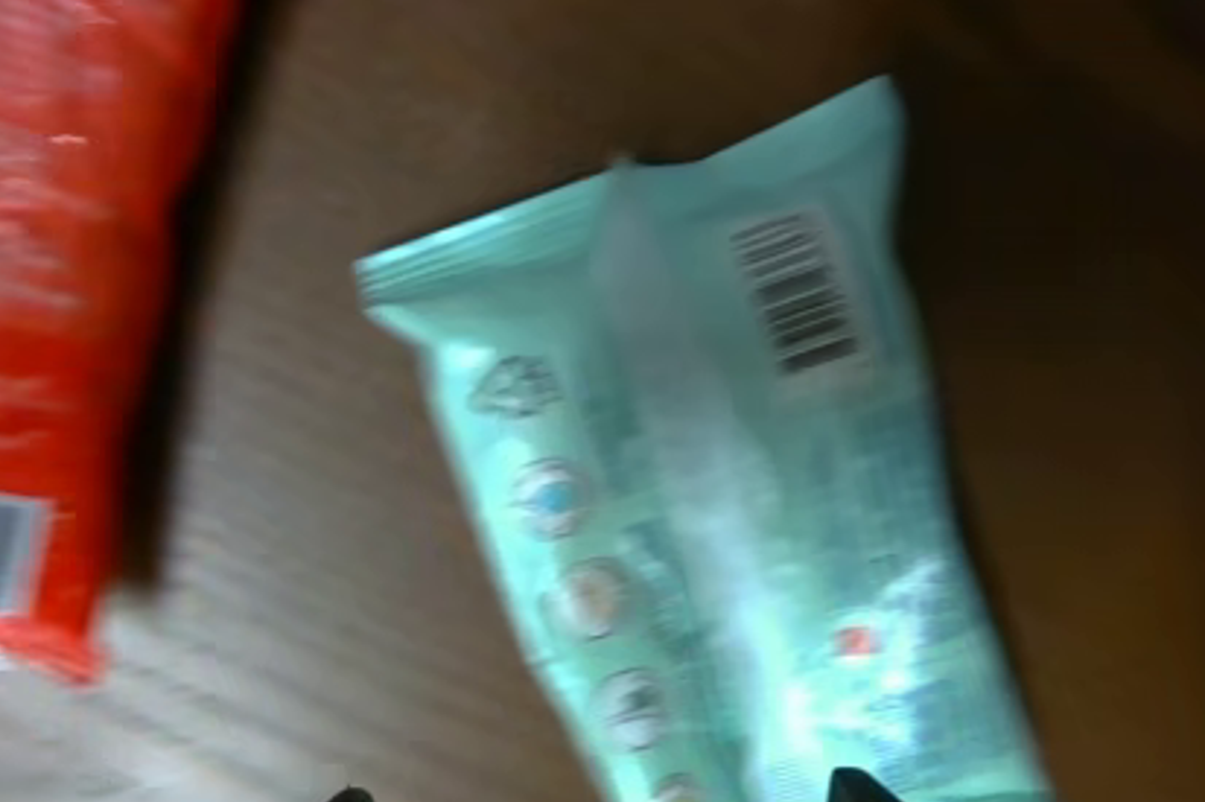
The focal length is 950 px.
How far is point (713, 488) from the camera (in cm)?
14.6
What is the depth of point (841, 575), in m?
0.15
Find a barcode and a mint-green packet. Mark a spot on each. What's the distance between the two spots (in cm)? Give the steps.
Barcode: pixel (780, 246), depth ≈ 14.1 cm
Mint-green packet: pixel (657, 328), depth ≈ 14.2 cm
Gap in the image plane ≈ 2.2 cm
Depth gap = 14.2 − 14.1 = 0.1 cm
Total distance = √(gap in the image plane² + depth gap²) = √(2.2² + 0.1²) = 2.2 cm
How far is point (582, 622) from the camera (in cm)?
15.0
